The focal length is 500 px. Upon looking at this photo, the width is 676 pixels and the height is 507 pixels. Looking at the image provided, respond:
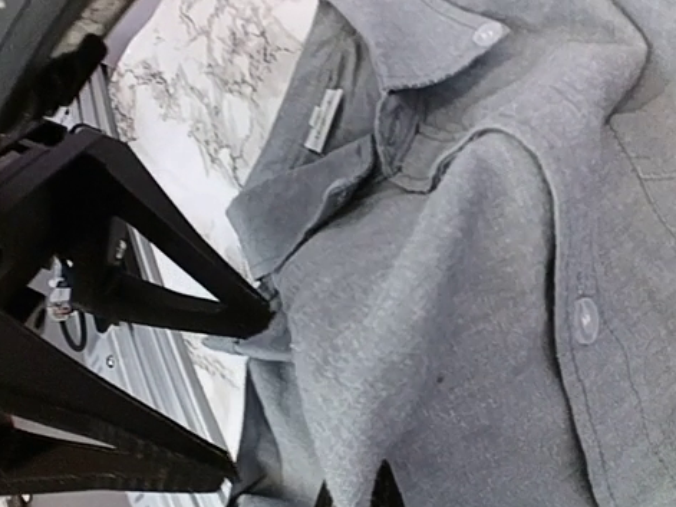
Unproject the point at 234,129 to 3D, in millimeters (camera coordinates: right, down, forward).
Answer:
(-64, -76, 297)

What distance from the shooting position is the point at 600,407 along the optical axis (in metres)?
0.122

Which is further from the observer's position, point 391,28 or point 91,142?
point 391,28

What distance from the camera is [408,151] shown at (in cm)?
19.8

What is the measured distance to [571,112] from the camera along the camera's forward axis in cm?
12.7

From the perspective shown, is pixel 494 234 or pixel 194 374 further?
pixel 194 374

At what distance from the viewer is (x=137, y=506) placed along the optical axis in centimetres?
31.7

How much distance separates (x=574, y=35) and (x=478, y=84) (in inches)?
1.69

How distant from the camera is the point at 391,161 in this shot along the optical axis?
0.198m

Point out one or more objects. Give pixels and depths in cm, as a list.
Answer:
- cloth (470, 325): 11.4 cm

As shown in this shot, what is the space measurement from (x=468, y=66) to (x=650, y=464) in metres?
0.156

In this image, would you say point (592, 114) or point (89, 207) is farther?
point (89, 207)

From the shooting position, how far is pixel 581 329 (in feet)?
0.419

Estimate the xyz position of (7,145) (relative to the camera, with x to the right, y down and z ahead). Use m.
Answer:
(-0.098, -0.031, 0.123)

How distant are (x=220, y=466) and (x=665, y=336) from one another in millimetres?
129

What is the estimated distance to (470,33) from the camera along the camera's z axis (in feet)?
0.596

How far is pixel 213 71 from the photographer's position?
324 mm

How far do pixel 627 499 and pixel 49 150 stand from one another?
20.1 cm
